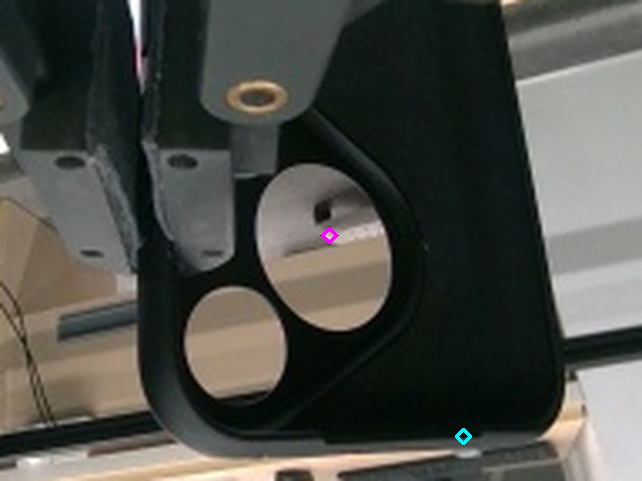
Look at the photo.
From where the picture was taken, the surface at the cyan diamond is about 146 millimetres away.
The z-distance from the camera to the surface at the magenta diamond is 1994 millimetres.
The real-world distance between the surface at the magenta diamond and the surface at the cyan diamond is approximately 1849 millimetres.
